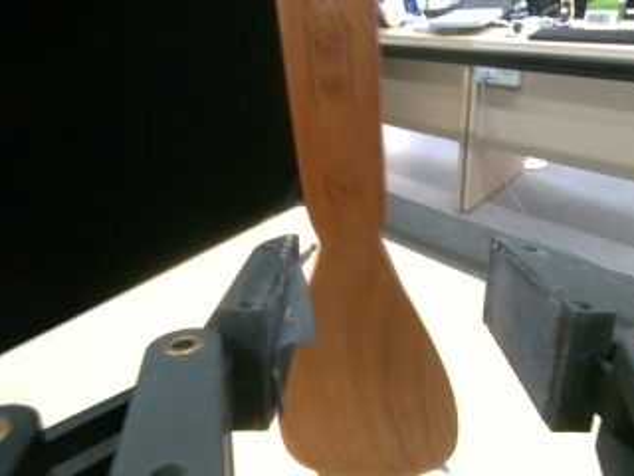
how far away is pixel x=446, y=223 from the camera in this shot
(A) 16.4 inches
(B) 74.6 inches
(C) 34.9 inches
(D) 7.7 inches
(B) 74.6 inches

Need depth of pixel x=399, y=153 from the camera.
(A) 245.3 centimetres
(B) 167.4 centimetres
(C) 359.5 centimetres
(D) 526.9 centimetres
(A) 245.3 centimetres

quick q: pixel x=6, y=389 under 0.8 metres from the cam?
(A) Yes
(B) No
(A) Yes

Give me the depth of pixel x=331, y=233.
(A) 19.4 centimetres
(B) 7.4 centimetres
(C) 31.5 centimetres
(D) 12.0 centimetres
(D) 12.0 centimetres

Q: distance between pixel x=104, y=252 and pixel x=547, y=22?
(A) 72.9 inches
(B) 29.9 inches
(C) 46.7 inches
(A) 72.9 inches

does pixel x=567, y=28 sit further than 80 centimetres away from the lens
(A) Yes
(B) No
(A) Yes

